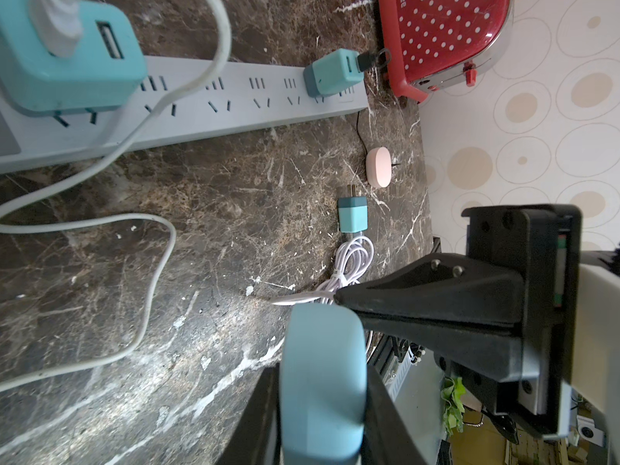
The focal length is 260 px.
[request] is the pink case near (378,166) nearer to camera compared to the spot at pixel (99,395)
(1) No
(2) Yes
[reply] 1
[request] How far apart, point to point, are the spot at pixel (225,272) and the spot at pixel (68,357)?
(1) 17 inches
(2) 33 inches
(3) 4 inches
(4) 8 inches
[reply] 3
[request] How much distance lies between the pink case near (378,166) and the spot at pixel (179,342), point to point?
(1) 7 inches
(2) 3 inches
(3) 13 inches
(4) 2 inches
[reply] 3
